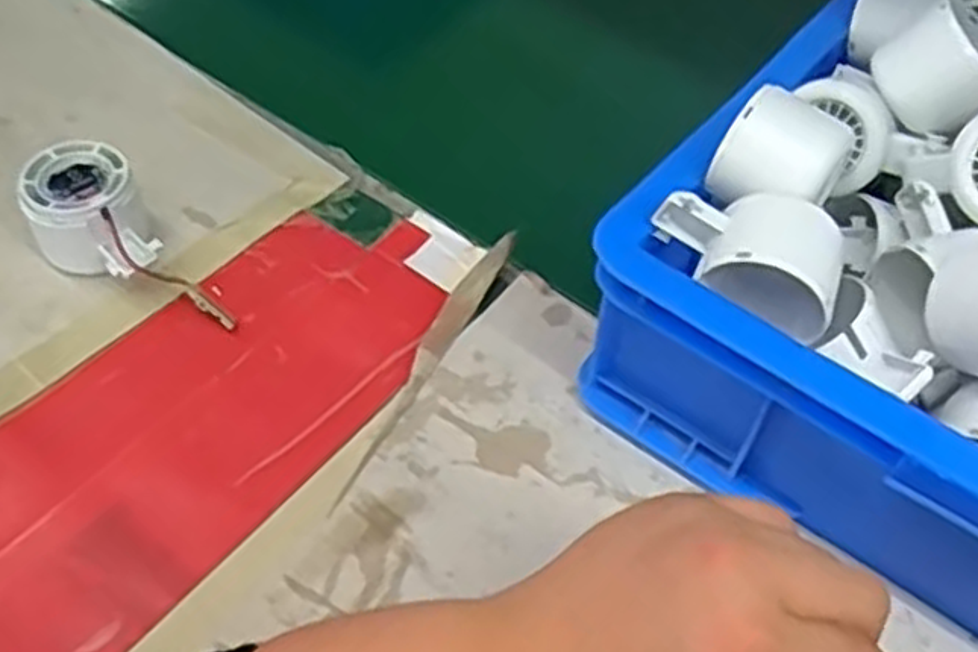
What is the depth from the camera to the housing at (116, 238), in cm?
51.8
